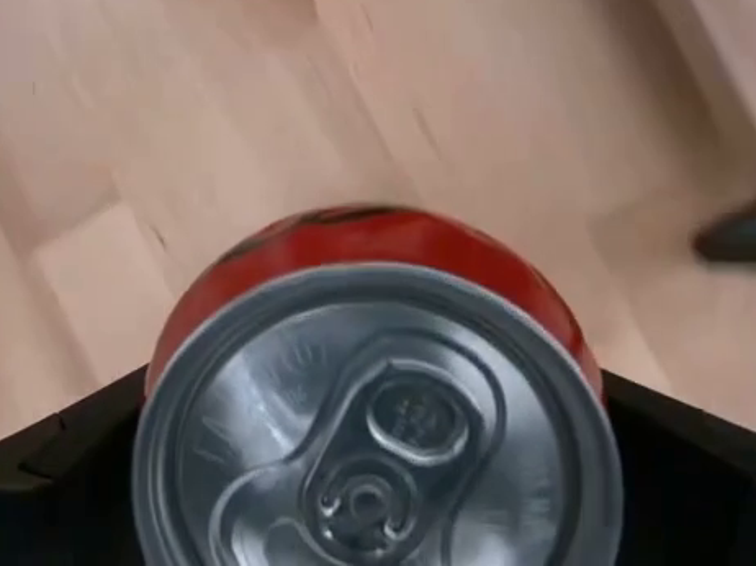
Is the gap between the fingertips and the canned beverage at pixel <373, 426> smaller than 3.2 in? Yes.
